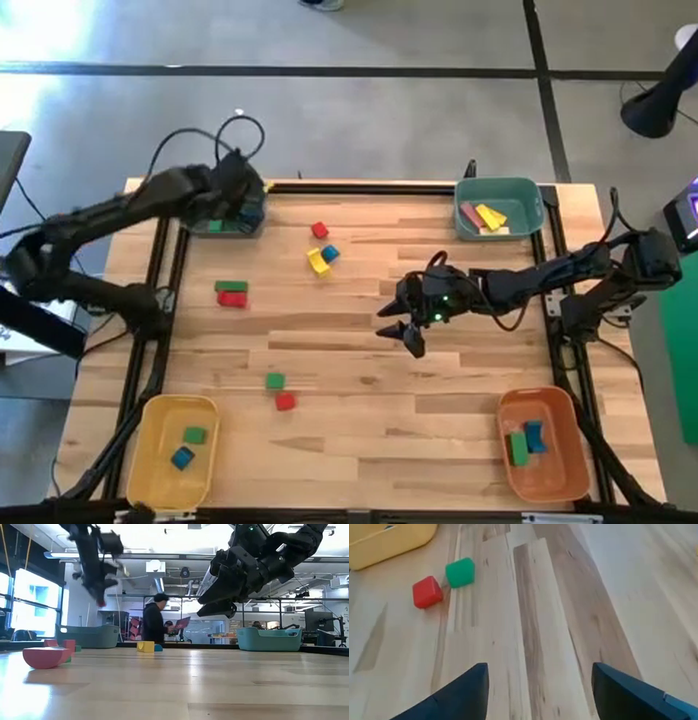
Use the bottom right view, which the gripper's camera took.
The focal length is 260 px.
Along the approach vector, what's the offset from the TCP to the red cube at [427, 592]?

21.0 centimetres.

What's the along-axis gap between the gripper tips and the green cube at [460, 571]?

22.8 centimetres.

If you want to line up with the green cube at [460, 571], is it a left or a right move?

Left.

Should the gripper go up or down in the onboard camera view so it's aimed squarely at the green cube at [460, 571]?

Up.

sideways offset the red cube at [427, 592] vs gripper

Left: 12.2 centimetres.

